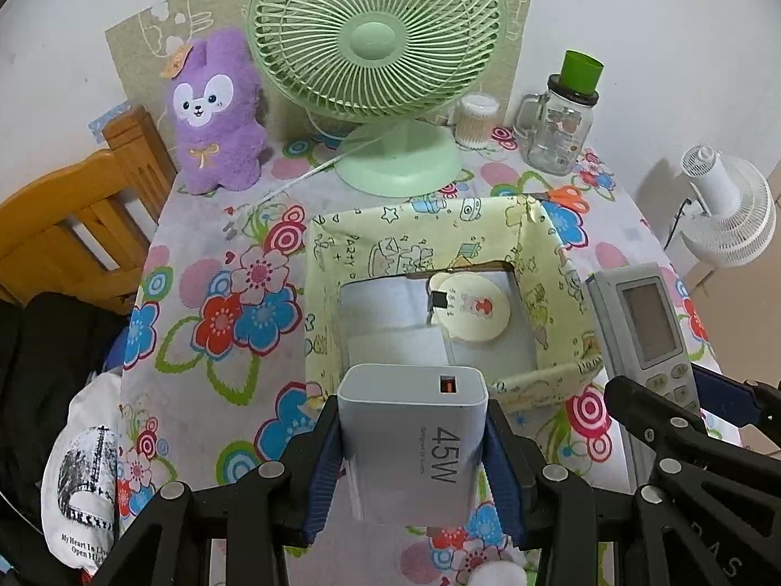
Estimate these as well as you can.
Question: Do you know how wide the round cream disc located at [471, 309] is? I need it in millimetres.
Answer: I'd say 75 mm.

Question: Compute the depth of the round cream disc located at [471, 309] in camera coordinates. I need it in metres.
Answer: It's about 0.308 m away.

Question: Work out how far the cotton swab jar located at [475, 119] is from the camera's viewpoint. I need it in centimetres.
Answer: Looks like 41.8 cm.

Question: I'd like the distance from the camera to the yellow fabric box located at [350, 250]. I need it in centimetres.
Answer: It's 28.5 cm away.

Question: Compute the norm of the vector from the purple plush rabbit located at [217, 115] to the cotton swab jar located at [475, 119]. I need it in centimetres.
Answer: Approximately 34.3 cm.

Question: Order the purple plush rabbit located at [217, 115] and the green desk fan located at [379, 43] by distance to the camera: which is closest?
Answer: The nearer one is the green desk fan.

